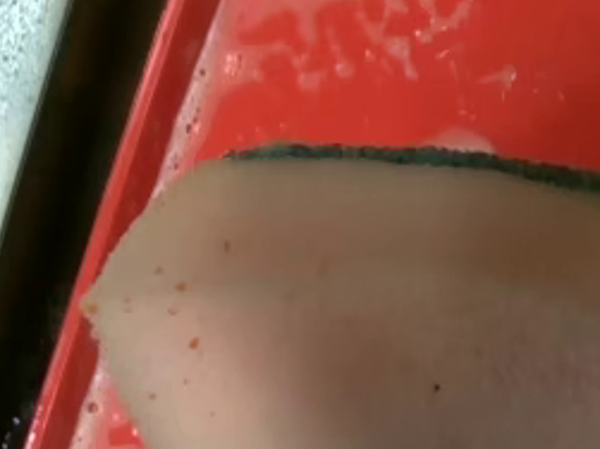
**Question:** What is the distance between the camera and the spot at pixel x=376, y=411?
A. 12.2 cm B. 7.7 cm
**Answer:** B

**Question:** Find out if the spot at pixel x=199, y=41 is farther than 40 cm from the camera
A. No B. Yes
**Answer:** A

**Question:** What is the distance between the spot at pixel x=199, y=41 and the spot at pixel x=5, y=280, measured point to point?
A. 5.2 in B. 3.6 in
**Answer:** B

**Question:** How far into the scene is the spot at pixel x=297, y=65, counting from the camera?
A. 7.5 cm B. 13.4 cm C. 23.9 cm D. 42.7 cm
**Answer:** C

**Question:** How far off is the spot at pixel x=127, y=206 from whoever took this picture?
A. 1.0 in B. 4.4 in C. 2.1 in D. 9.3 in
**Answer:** D

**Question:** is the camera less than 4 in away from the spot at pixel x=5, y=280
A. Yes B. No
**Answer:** B

